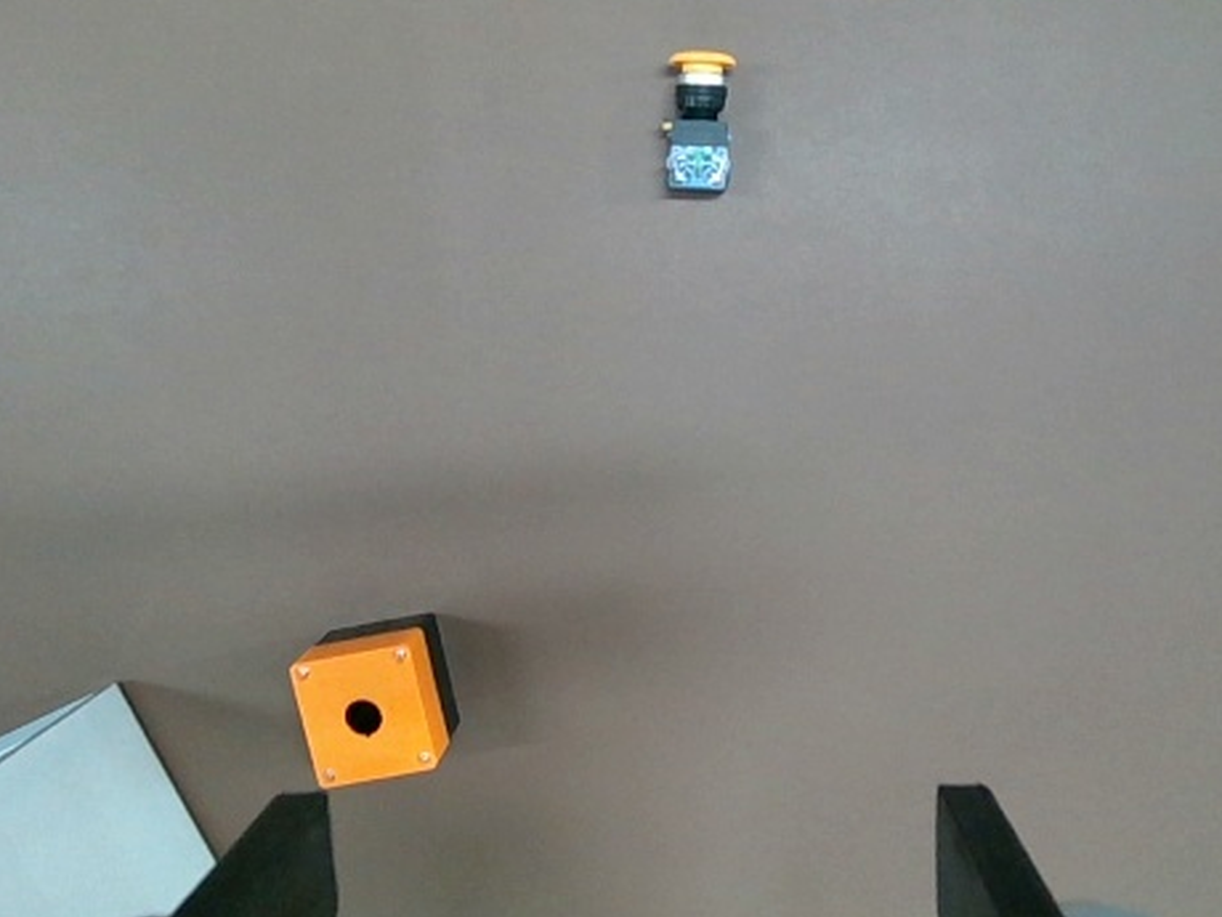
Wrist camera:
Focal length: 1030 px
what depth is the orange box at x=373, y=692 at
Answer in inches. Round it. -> It's 23 in away.
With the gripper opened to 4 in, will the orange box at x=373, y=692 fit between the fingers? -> yes
